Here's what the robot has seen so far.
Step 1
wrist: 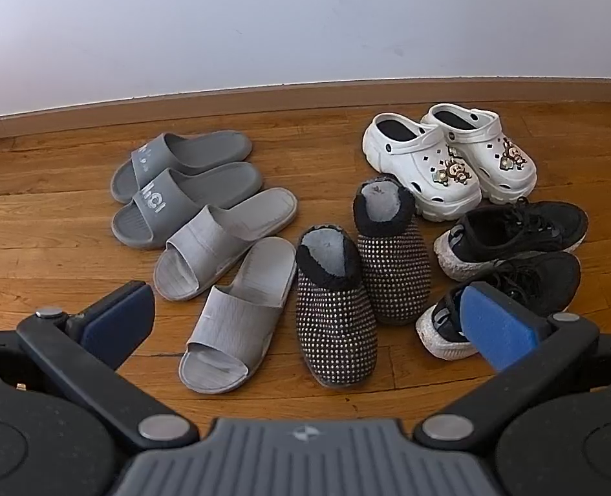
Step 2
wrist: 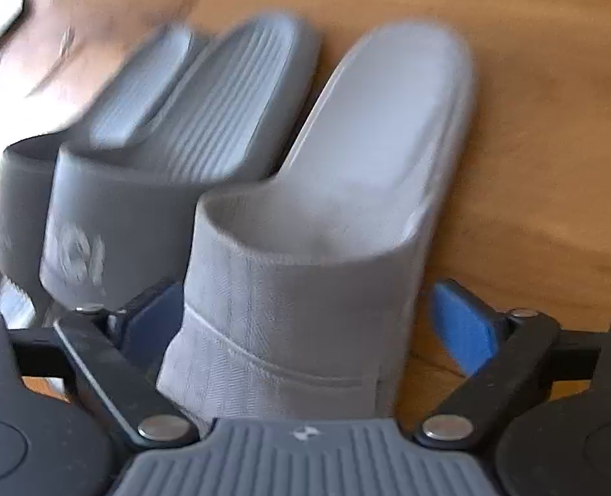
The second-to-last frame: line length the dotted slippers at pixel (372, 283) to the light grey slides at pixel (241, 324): 7 inches.
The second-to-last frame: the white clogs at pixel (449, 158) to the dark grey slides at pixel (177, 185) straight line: 17 inches.
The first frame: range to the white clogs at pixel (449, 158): 29 inches.
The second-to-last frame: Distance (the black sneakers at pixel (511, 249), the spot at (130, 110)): 30 inches.
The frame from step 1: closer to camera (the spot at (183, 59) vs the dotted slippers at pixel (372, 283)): The dotted slippers at pixel (372, 283).
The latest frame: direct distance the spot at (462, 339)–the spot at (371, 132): 5 inches.
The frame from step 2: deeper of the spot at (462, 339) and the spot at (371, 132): The spot at (371, 132).
